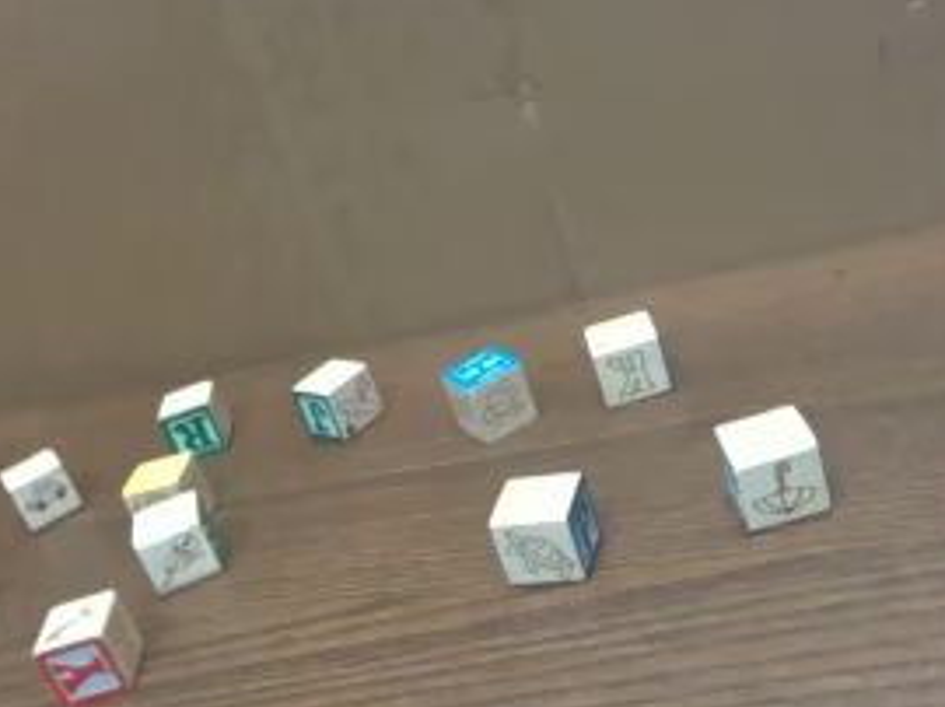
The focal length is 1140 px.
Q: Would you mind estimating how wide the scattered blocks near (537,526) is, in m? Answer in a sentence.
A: The real width of the scattered blocks near (537,526) is roughly 0.038 metres.
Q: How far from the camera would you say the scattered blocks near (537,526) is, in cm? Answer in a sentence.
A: In camera coordinates, the scattered blocks near (537,526) has a depth of 40.8 centimetres.
